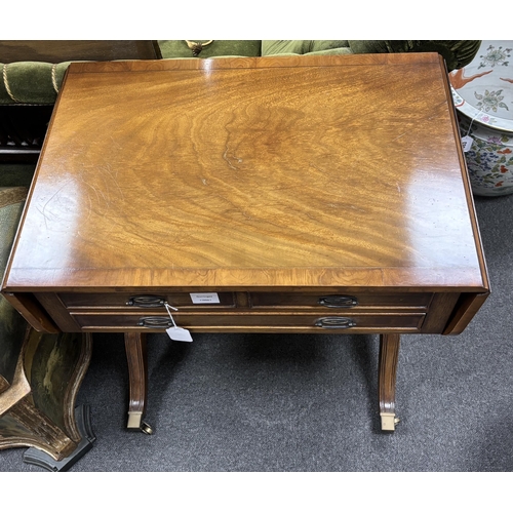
Q: Is the breadth of the table leg at [136, 381] smaller than 0.064 meters?
a. No
b. Yes
A: b
Q: Give an estimate of the overall length of the table drawer at [247, 321].
a. 0.3 meters
b. 0.5 meters
A: b
Q: I want to know how far the table leg at [136, 381] is from the camera.
a. 1.5 meters
b. 0.8 meters
A: a
Q: How far does the table drawer at [247, 321] lie from the point of view of this shot?
a. 1.2 meters
b. 1.8 meters
A: a
Q: What's the distance from my viewpoint to the brass drawer handle at [334, 322]?
a. 0.7 meters
b. 2.1 meters
c. 1.2 meters
A: c
Q: need distance the table leg at [136, 381] to the table drawer at [247, 321]
a. 0.2 meters
b. 0.4 meters
A: b
